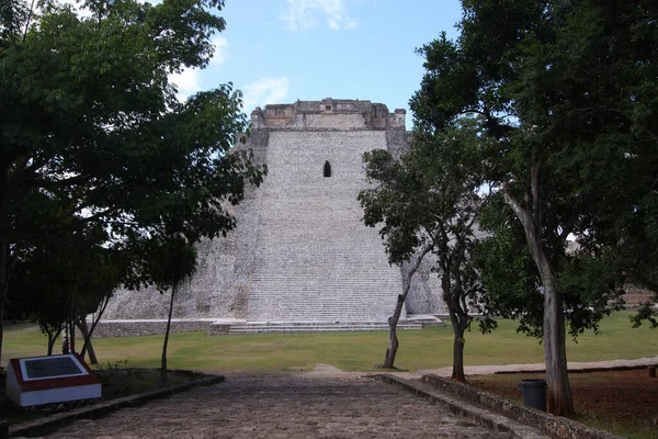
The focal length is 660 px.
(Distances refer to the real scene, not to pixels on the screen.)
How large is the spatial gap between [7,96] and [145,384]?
16.6 ft

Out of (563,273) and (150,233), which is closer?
(563,273)

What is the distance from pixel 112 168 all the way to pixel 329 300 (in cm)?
1707

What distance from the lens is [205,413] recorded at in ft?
21.7

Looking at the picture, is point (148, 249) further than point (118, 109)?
Yes

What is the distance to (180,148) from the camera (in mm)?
8328

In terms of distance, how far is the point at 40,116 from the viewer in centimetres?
768

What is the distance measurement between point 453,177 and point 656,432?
489 cm

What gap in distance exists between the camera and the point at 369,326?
23.0m

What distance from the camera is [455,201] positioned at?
1077 cm

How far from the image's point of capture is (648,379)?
1177cm

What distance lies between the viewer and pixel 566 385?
7207 millimetres

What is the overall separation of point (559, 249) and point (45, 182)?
6.65 meters

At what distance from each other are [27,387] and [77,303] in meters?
4.84

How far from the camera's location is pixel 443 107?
8.59 metres

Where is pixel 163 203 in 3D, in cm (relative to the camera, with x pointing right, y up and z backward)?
(-195, 19, -783)

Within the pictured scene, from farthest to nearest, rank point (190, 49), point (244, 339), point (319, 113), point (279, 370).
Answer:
point (319, 113)
point (244, 339)
point (279, 370)
point (190, 49)

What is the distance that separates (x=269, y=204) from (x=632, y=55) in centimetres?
2628

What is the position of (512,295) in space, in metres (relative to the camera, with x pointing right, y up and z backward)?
(2.52, -1.04, -9.08)

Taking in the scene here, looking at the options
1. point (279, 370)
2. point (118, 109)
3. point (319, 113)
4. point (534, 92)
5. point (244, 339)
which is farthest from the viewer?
point (319, 113)

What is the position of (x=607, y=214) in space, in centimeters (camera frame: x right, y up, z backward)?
(289, 5, -688)

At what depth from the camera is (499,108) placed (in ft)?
26.3

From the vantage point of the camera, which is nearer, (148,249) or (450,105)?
(450,105)
